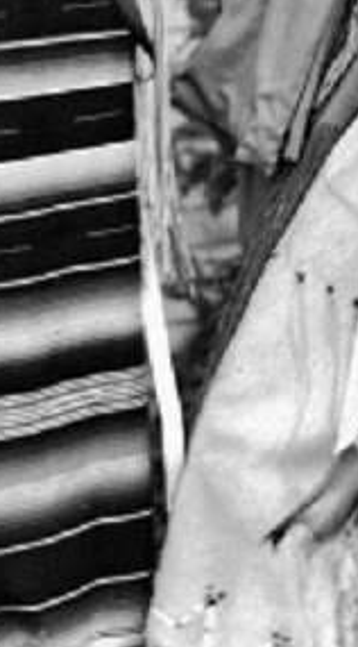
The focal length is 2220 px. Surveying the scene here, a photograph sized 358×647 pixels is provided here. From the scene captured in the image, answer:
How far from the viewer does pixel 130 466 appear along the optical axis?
3.11 meters

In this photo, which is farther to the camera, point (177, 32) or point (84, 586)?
point (177, 32)

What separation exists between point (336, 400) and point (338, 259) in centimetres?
19

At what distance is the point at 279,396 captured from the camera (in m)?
3.00

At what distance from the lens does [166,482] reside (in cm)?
316

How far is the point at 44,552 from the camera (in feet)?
9.94

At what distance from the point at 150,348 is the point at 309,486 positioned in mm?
301

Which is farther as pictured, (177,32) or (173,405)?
(177,32)

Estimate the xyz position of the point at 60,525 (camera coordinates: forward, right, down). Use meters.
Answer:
(3.05, -0.16, 0.27)

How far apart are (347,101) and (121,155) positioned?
0.32 meters

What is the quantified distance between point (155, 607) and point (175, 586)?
0.15ft

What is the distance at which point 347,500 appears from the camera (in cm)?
297

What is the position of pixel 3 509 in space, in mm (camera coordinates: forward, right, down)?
(2994, -234, 247)

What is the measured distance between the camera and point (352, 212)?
297 cm

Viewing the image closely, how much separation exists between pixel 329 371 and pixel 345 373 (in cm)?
2

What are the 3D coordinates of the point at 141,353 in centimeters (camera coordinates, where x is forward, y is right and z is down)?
(310, -5, 4)

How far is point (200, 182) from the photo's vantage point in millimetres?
4499

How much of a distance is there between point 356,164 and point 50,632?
29.8 inches

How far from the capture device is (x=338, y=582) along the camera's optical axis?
9.84 feet

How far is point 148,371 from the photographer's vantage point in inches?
122
